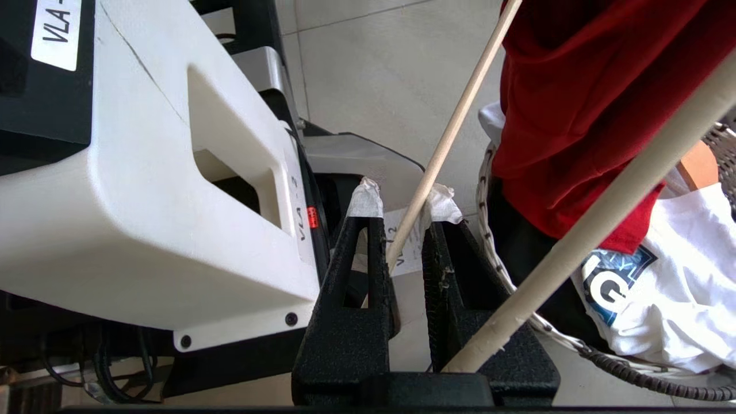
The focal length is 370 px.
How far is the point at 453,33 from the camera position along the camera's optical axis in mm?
987

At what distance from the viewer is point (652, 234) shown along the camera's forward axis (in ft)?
1.45

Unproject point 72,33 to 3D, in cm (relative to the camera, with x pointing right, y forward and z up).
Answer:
(-9.2, 11.2, 5.3)

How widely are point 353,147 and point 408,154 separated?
28.2 cm

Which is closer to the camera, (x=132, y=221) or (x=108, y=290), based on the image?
(x=132, y=221)

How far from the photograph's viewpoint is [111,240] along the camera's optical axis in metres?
0.12

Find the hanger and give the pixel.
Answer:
(454, 126)

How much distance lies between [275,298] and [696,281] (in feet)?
1.52

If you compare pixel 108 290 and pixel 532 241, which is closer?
pixel 108 290

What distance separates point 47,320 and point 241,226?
254 mm

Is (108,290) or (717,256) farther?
(717,256)

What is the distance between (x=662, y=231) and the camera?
448 millimetres

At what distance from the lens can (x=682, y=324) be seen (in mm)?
393

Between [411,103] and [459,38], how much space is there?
226mm

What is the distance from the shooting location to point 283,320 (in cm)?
31.4

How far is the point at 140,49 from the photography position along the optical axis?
0.14 m

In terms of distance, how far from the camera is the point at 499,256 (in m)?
0.50

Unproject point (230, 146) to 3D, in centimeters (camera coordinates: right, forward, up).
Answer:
(-10.0, 26.5, 4.3)
